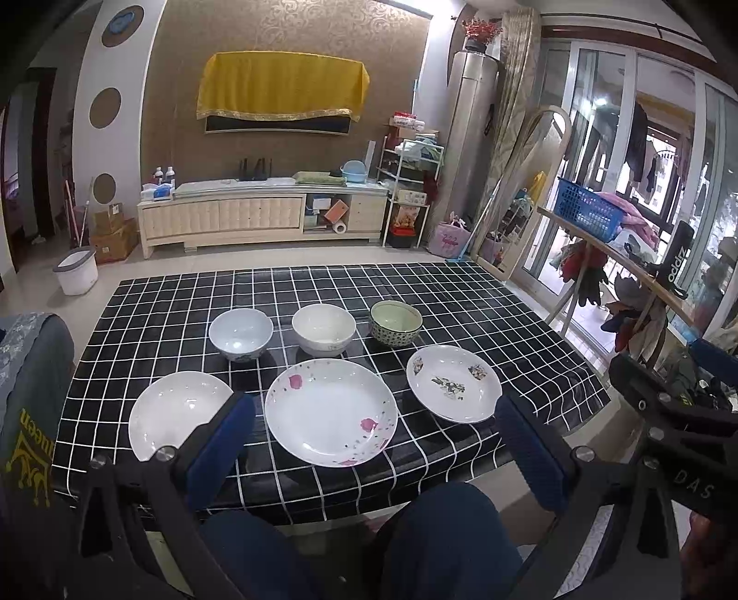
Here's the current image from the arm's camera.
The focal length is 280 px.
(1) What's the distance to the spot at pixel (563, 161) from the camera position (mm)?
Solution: 1545 mm
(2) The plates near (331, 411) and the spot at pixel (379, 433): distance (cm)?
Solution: 8 cm
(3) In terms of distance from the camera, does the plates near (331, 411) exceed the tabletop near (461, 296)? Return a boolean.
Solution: false
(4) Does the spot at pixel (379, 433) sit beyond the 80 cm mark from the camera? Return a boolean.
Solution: false
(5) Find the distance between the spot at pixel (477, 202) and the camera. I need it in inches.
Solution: 84 in
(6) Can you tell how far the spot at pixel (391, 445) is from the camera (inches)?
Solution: 15 in
